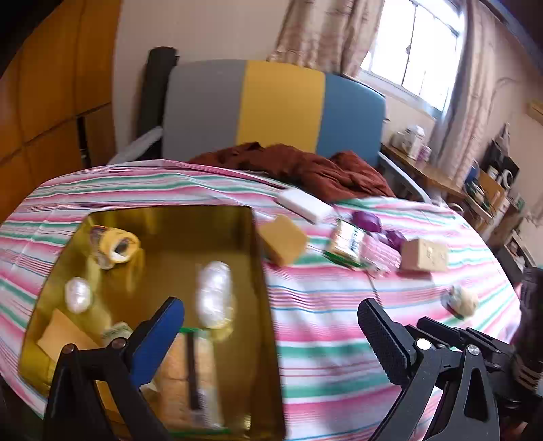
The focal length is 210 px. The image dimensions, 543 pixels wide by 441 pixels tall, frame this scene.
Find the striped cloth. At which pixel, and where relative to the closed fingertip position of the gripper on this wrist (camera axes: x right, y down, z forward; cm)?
(322,322), offset (6.2, 6.5, 9.4)

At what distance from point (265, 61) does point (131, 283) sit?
1.032 meters

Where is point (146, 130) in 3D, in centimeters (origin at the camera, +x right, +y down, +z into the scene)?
(-66.2, -57.1, 86.8)

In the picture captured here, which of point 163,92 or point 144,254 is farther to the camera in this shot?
point 163,92

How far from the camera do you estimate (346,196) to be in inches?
16.87

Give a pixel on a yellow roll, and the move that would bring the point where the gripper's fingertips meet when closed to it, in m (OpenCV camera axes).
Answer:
(114, 248), offset (-0.204, -0.020, 0.087)

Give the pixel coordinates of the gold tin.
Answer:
(258, 271)

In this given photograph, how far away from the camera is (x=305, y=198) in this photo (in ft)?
1.293

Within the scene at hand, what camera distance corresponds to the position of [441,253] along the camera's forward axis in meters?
0.288

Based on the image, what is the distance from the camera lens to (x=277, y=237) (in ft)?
0.904

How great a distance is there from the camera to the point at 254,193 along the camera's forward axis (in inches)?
16.32

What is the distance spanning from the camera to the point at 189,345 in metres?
0.160

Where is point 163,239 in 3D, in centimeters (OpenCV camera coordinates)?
(-16.2, 0.4, 28.9)

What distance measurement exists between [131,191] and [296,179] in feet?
1.218

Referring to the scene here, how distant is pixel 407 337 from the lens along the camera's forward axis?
0.220 ft

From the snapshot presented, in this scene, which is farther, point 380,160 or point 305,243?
point 380,160

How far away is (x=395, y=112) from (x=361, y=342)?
1.556 meters

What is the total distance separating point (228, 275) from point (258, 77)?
3.097 feet

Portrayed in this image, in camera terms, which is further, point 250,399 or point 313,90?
point 313,90

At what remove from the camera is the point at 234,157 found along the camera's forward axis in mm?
582
